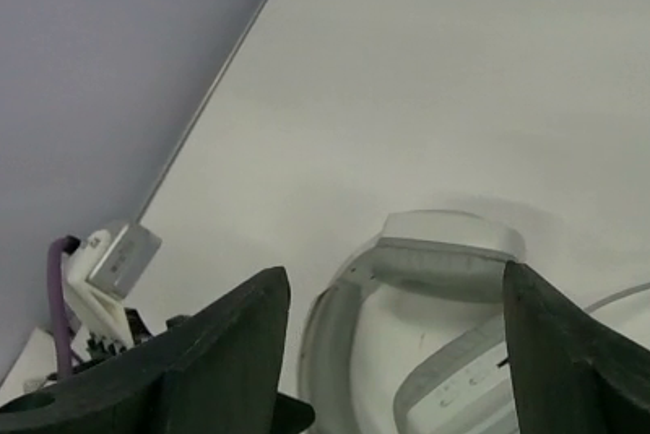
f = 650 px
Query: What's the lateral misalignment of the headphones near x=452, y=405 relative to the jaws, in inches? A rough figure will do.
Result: Right 1 inch
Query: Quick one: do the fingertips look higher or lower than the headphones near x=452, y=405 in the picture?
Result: Higher
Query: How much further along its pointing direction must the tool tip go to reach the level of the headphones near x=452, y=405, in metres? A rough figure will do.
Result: 0.06 metres
